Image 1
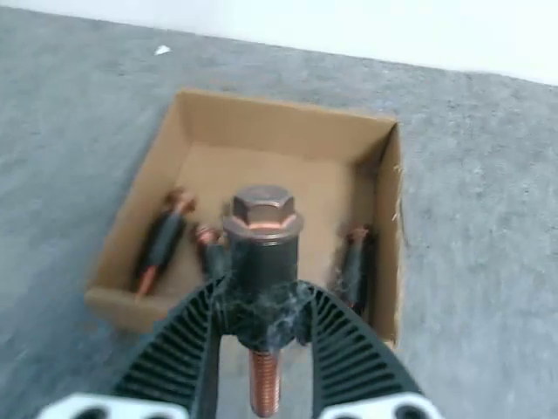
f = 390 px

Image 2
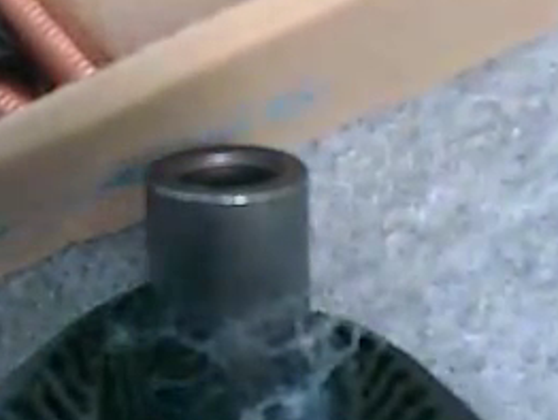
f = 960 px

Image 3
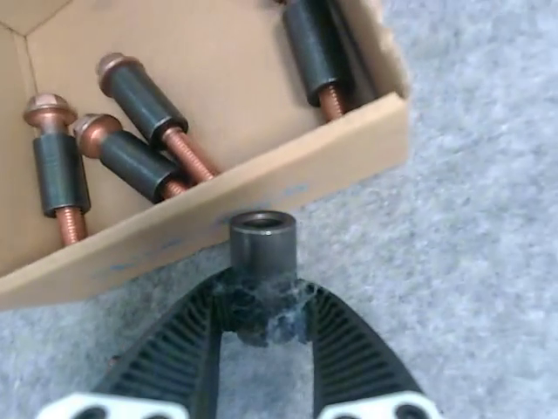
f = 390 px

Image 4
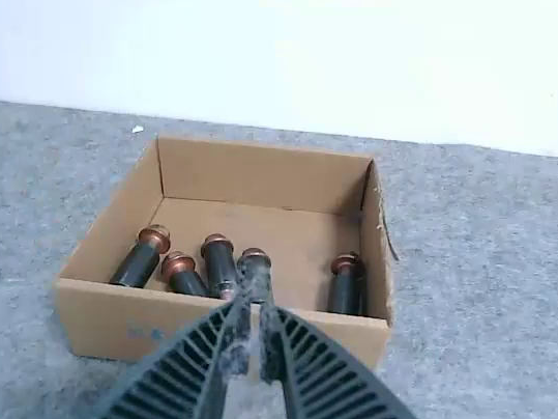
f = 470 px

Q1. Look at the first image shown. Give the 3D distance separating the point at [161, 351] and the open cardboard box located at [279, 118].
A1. Approx. 21.2 centimetres

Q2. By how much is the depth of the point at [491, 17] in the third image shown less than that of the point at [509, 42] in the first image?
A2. 21.6 centimetres

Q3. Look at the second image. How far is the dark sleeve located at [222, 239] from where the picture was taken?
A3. Approx. 10.2 centimetres

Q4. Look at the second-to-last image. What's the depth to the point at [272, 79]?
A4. Approx. 15.7 centimetres

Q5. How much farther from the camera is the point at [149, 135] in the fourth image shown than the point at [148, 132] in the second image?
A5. 32.6 centimetres

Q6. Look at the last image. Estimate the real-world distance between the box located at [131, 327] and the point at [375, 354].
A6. Approx. 11.3 centimetres

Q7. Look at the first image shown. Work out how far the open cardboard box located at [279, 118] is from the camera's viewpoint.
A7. Approx. 27.8 centimetres

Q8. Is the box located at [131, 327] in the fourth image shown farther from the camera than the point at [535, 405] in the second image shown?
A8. Yes

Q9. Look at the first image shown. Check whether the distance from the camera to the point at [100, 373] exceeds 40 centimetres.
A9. No

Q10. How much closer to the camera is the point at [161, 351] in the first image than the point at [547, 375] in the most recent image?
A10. 15.4 centimetres

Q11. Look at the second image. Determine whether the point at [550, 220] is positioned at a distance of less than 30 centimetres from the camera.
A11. Yes

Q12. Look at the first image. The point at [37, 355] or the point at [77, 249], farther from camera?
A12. The point at [77, 249]

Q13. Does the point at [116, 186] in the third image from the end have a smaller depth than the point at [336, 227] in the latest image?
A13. Yes

